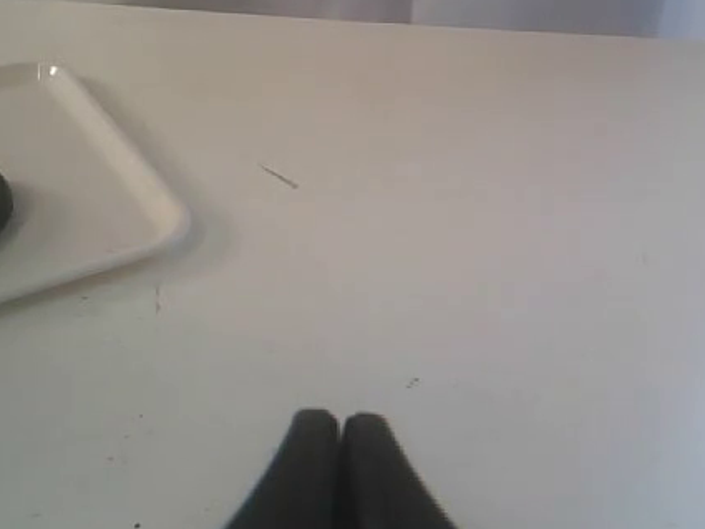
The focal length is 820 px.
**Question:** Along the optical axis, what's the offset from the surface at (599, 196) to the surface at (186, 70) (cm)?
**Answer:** Approximately 13.9 centimetres.

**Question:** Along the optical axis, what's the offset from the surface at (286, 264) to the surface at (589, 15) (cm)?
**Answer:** Approximately 30.3 centimetres.

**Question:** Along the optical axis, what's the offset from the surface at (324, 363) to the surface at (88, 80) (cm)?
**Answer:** Approximately 23.8 centimetres.

